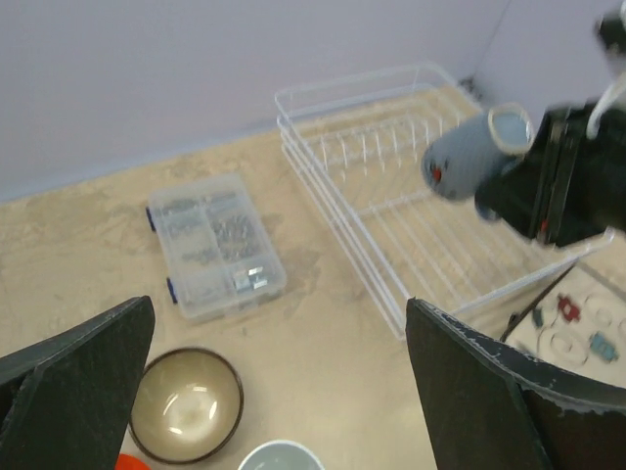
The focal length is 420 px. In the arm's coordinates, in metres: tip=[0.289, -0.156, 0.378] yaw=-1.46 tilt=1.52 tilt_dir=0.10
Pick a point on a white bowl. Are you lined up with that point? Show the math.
White bowl: at (280, 449)
Where the gripper would land, going straight down: below the image
Offset right in the image ≈ 0.014 m
Offset up in the image ≈ 0.012 m
Image right, in the arm's axes = (cos(yaw), sin(yaw)) = (cos(-1.46), sin(-1.46)) = (0.111, -0.994)
Image up, in the arm's axes = (-sin(yaw), cos(yaw)) = (0.994, 0.111)
Move = offset right * image right + offset up * image up = 0.014 * (0.111, -0.994) + 0.012 * (0.994, 0.111) = (0.013, -0.013) m
New position = tip + move = (0.289, -0.156) + (0.013, -0.013) = (0.302, -0.169) m
Length of the move = sqrt(0.013^2 + (-0.013)^2) = 0.018 m
Lined up (within 0.02 m)? 0.018 < 0.02, so yes
